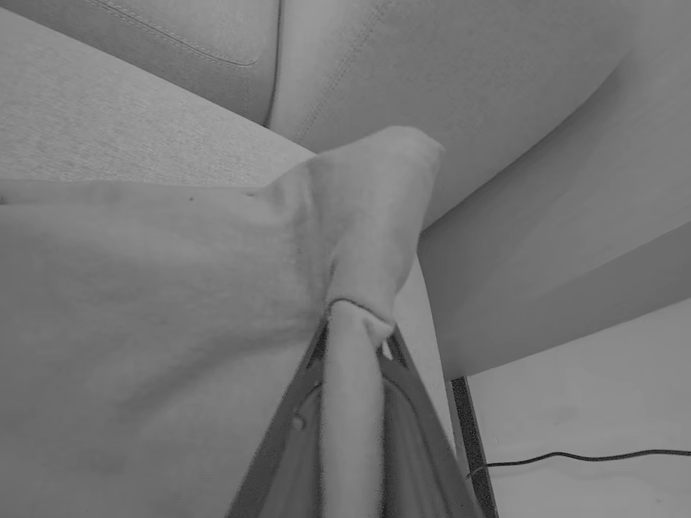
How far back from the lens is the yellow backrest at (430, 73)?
From the look of it, the yellow backrest at (430, 73) is 15.1 inches from the camera.
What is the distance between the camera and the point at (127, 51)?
From the viewpoint of this photo, the point at (127, 51) is 15.3 inches away.
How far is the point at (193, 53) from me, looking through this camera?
Along the camera's viewing axis, the point at (193, 53) is 16.6 inches out.
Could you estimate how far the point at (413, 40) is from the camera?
The camera depth at the point at (413, 40) is 14.3 inches.
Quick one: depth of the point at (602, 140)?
The distance between the lens and the point at (602, 140) is 16.4 inches.
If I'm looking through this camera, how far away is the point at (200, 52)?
In this image, the depth of the point at (200, 52) is roughly 16.9 inches.
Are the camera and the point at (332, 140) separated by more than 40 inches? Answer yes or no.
no
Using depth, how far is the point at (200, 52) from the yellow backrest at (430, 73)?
The 3D distance between the point at (200, 52) and the yellow backrest at (430, 73) comes to 10.5 inches.
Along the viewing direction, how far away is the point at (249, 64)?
The point at (249, 64) is at a depth of 18.8 inches.
